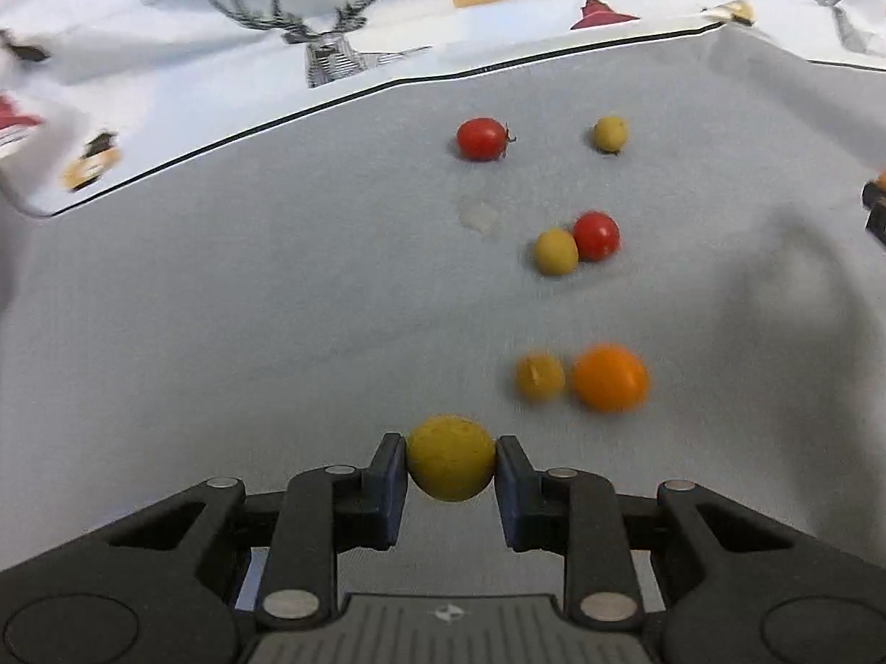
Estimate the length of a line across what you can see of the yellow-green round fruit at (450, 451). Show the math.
Actual span ≈ 2.2 cm
Opposite edges: (450, 415), (450, 501)
Span in the image = 501 - 415 = 86 px
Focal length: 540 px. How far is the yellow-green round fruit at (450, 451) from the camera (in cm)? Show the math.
Distance = focal length × actual span / span in the image = 540 × 2.2 / 86 = 13.8 cm
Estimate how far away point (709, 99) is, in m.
0.389
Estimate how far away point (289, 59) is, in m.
0.427
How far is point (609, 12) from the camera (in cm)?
44.0
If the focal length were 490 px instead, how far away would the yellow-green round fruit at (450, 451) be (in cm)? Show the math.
Distance = focal length × actual span / span in the image = 490 × 2.2 / 86 = 12.5 cm
